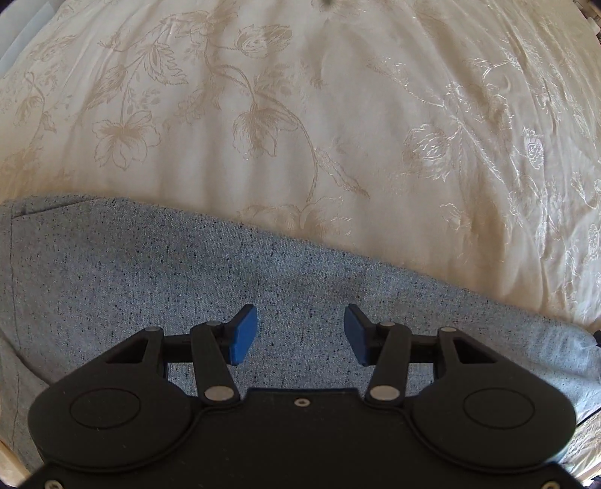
camera range to pixel 418,212: 9.1in
camera-nearest of the cream bedspread at 301,113 and pixel 72,294: pixel 72,294
sensor-to-pixel 477,354 distance: 3.0in
depth at pixel 351,253: 8.0in
estimated 3D distance, the cream bedspread at 301,113 to pixel 539,262: 12.3in
